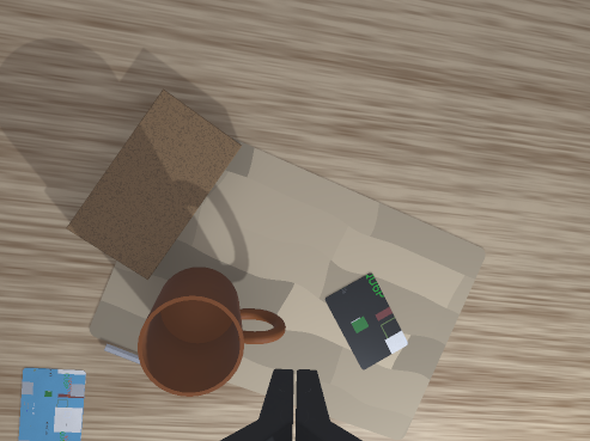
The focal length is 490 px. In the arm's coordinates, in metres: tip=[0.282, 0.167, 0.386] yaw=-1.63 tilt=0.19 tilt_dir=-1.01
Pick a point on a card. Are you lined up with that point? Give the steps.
Card: pixel (366, 320)
Where the gripper would land: (240, 231)
Offset right in the image ≈ 0.124 m
Offset up in the image ≈ -0.089 m
Image right, in the arm's axes = (cos(yaw), sin(yaw)) = (cos(-1.63), sin(-1.63)) = (-0.059, -0.998)
Image up, in the arm's axes = (-sin(yaw), cos(yaw)) = (0.998, -0.059)
Move = offset right × image right + offset up × image up = 0.124 × (-0.059, -0.998) + (-0.089) × (0.998, -0.059) = (-0.096, -0.119) m
Goal = tip + move = (0.282, 0.167) + (-0.096, -0.119) = (0.186, 0.048) m
Distance to move = √((-0.096)² + (-0.119)²) = 0.153 m
Lined up (within 0.02 m)? 0.153 ≥ 0.02, so no
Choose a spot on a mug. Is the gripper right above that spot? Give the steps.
Mug: pixel (199, 334)
Where the gripper would land: (240, 231)
Offset right in the image ≈ -0.038 m
Offset up in the image ≈ -0.096 m
Image right, in the arm's axes = (cos(yaw), sin(yaw)) = (cos(-1.63), sin(-1.63)) = (-0.059, -0.998)
Image up, in the arm's axes = (-sin(yaw), cos(yaw)) = (0.998, -0.059)
Move = offset right × image right + offset up × image up = -0.038 × (-0.059, -0.998) + (-0.096) × (0.998, -0.059) = (-0.094, 0.044) m
Goal = tip + move = (0.282, 0.167) + (-0.094, 0.044) = (0.188, 0.211) m
Distance to move = √((-0.094)² + 0.044²) = 0.104 m
Lined up (within 0.02 m)? 0.104 ≥ 0.02, so no
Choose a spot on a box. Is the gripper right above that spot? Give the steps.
Box: pixel (154, 185)
Where the gripper would land: (240, 231)
Offset right in the image ≈ -0.075 m
Offset up in the image ≈ 0.043 m
Image right, in the arm's axes = (cos(yaw), sin(yaw)) = (cos(-1.63), sin(-1.63)) = (-0.059, -0.998)
Image up, in the arm's axes = (-sin(yaw), cos(yaw)) = (0.998, -0.059)
Move = offset right × image right + offset up × image up = -0.075 × (-0.059, -0.998) + 0.043 × (0.998, -0.059) = (0.047, 0.072) m
Goal = tip + move = (0.282, 0.167) + (0.047, 0.072) = (0.329, 0.239) m
Distance to move = √(0.047² + 0.072²) = 0.086 m
Lined up (within 0.02 m)? 0.086 ≥ 0.02, so no
